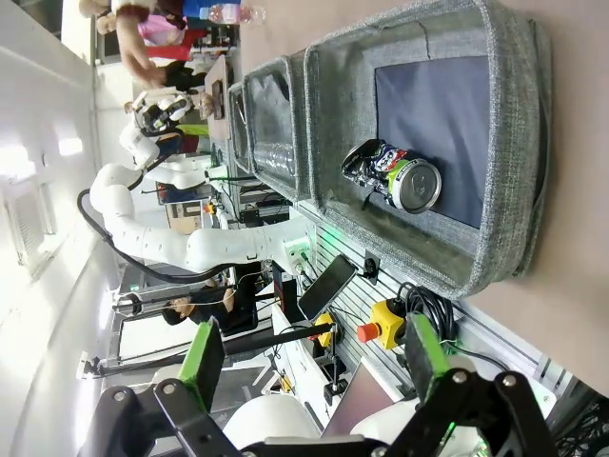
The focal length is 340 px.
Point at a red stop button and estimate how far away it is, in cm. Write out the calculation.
Pixel: (366, 331)
Edge pixels: (357, 335), (380, 329)
Apparent span = √((380 − 357)² + (335 − 329)²) = 24 px
Physical span ≈ 5.0 cm
Depth = focal length × physical span / apparent span = 340 × 5.0 / 24 = 70.8 cm
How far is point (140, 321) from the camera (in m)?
3.991
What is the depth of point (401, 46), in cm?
33.7
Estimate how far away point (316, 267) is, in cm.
110.4
